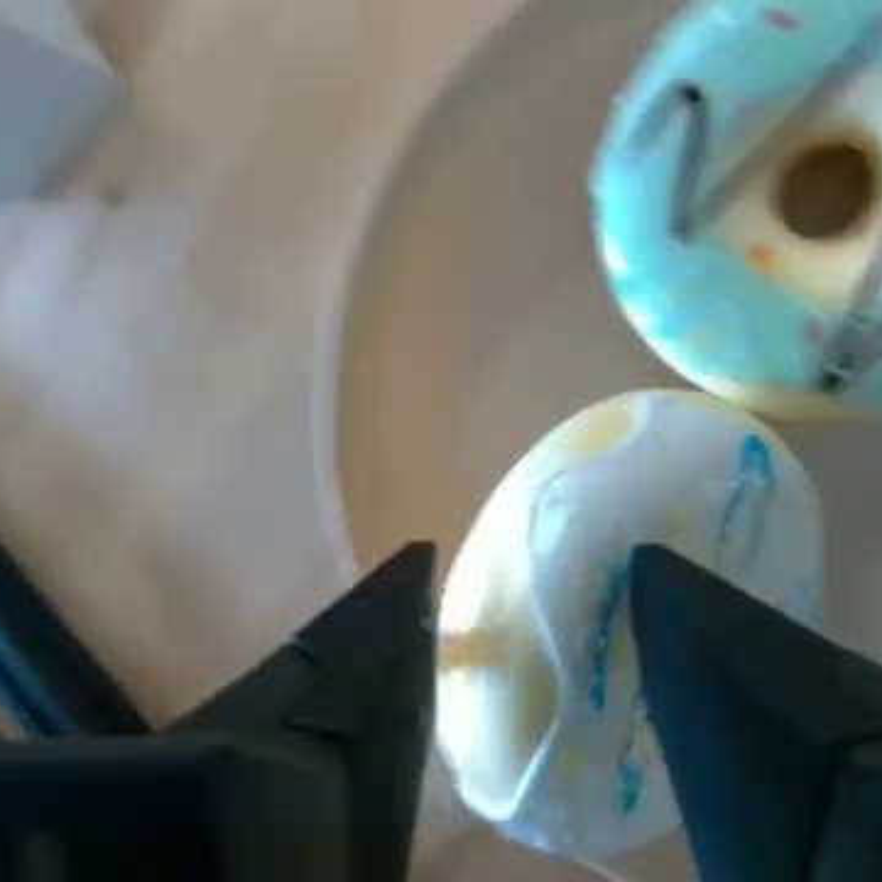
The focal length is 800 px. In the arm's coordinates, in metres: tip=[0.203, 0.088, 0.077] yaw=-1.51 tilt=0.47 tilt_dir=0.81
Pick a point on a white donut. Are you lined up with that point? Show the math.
White donut: pixel (564, 601)
Where the gripper would land: (550, 586)
Gap right in the picture ≈ 0.003 m
Gap up in the picture ≈ -0.002 m
Picture right, in the arm's axes = (cos(yaw), sin(yaw)) = (cos(-1.51), sin(-1.51)) = (0.061, -0.998)
Picture up, in the arm's axes = (-sin(yaw), cos(yaw)) = (0.998, 0.061)
Move = gap right * picture right + gap up * picture up = 0.003 * (0.061, -0.998) + (-0.002) * (0.998, 0.061) = (-0.002, -0.003) m
New position = tip + move = (0.203, 0.088) + (-0.002, -0.003) = (0.201, 0.085) m
Distance to move = sqrt((-0.002)^2 + (-0.003)^2) = 0.004 m
Lined up (within 0.02 m)? 0.004 < 0.02, so yes
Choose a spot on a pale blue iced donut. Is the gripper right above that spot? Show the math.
Pale blue iced donut: pixel (851, 197)
Where the gripper would land: (550, 586)
Gap right in the picture ≈ 0.043 m
Gap up in the picture ≈ 0.064 m
Picture right, in the arm's axes = (cos(yaw), sin(yaw)) = (cos(-1.51), sin(-1.51)) = (0.061, -0.998)
Picture up, in the arm's axes = (-sin(yaw), cos(yaw)) = (0.998, 0.061)
Move = gap right * picture right + gap up * picture up = 0.043 * (0.061, -0.998) + 0.064 * (0.998, 0.061) = (0.066, -0.039) m
New position = tip + move = (0.203, 0.088) + (0.066, -0.039) = (0.269, 0.049) m
Distance to move = sqrt(0.066^2 + (-0.039)^2) = 0.077 m
Lined up (within 0.02 m)? 0.077 >= 0.02, so no
